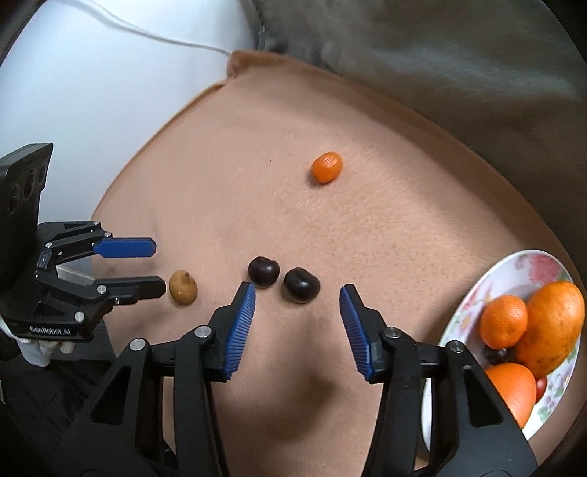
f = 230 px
depth at the surface at 398,74 - 5.7 inches
depth at the surface at 442,298 - 5.3 inches
depth at the surface at 373,134 - 7.8 inches
depth at the surface at 252,259 - 7.4 inches
